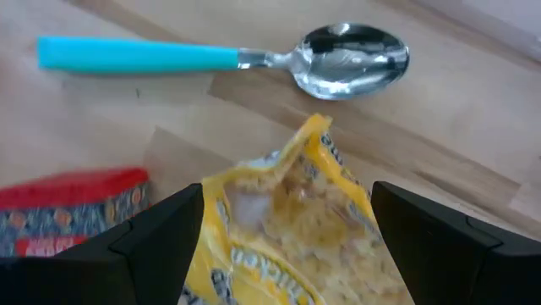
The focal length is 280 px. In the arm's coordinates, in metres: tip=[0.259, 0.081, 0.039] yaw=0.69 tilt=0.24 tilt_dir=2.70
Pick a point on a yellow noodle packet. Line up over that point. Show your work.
Yellow noodle packet: pixel (295, 215)
Where the gripper would land: (296, 187)
Gap right in the picture ≈ 0.000 m
Gap up in the picture ≈ -0.012 m
Picture right, in the arm's axes = (cos(yaw), sin(yaw)) = (cos(0.69), sin(0.69)) = (0.771, 0.637)
Picture up, in the arm's axes = (-sin(yaw), cos(yaw)) = (-0.637, 0.771)
Move = gap right · picture right + gap up · picture up = 0.000 · (0.771, 0.637) + (-0.012) · (-0.637, 0.771) = (0.008, -0.009) m
Target = tip + move = (0.259, 0.081) + (0.008, -0.009) = (0.267, 0.072) m
Distance to move = √(0.008² + (-0.009)²) = 0.012 m
Lined up to begin with (within 0.02 m)? 0.012 < 0.02, so yes
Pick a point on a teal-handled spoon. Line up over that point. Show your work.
Teal-handled spoon: pixel (245, 58)
Where the gripper would land: (296, 187)
Gap right in the picture ≈ -0.028 m
Gap up in the picture ≈ 0.062 m
Picture right, in the arm's axes = (cos(yaw), sin(yaw)) = (cos(0.69), sin(0.69)) = (0.771, 0.637)
Picture up, in the arm's axes = (-sin(yaw), cos(yaw)) = (-0.637, 0.771)
Move = gap right · picture right + gap up · picture up = -0.028 · (0.771, 0.637) + 0.062 · (-0.637, 0.771) = (-0.061, 0.030) m
Target = tip + move = (0.259, 0.081) + (-0.061, 0.030) = (0.198, 0.111) m
Distance to move = √((-0.061)² + 0.030²) = 0.068 m
Lined up to begin with (within 0.02 m)? 0.068 ≥ 0.02, so no
